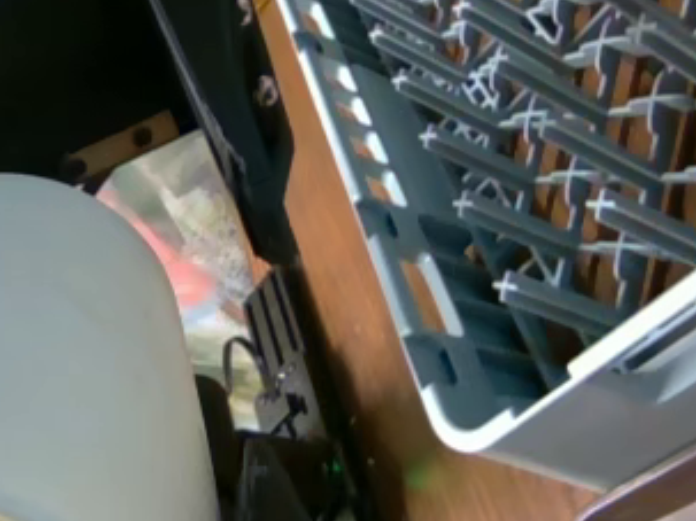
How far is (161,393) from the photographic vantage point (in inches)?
3.12

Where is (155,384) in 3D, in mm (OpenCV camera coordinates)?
(-21, 14, 79)

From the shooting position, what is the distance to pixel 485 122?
0.483 m

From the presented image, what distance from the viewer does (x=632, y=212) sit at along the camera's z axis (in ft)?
1.052

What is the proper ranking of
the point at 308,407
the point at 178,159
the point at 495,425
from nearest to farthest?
the point at 495,425 < the point at 308,407 < the point at 178,159

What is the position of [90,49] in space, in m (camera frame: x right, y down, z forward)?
(-0.060, -0.049, 0.165)

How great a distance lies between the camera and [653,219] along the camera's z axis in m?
0.329

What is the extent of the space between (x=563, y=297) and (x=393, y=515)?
199 mm

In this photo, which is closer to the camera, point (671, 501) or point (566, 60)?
point (671, 501)

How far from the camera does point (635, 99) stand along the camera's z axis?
0.407 metres

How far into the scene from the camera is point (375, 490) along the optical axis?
1.656 feet

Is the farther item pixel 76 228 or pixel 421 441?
pixel 421 441

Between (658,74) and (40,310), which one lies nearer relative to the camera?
(40,310)

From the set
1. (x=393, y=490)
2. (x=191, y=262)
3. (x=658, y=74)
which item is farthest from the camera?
(x=191, y=262)

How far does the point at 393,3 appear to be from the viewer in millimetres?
569

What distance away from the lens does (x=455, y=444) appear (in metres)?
0.334

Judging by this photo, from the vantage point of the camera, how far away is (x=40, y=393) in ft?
0.204

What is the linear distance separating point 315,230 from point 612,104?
0.271 metres

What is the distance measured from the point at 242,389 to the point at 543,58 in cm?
35.9

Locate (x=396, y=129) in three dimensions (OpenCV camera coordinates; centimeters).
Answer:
(3.1, -9.0, 52.5)

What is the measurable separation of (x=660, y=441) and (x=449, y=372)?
0.090 metres

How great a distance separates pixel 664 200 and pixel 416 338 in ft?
0.459
